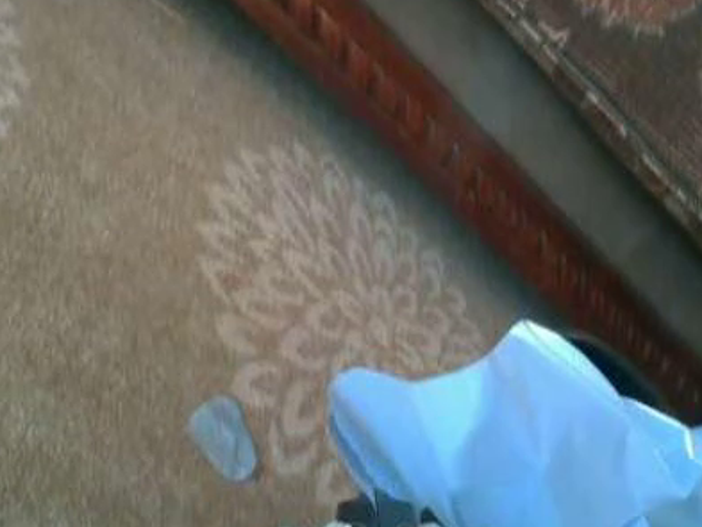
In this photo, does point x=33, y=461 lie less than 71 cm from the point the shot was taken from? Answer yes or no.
yes
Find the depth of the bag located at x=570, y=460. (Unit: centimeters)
17.8
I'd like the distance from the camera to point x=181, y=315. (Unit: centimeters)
48.5
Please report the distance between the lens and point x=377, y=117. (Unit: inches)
27.8
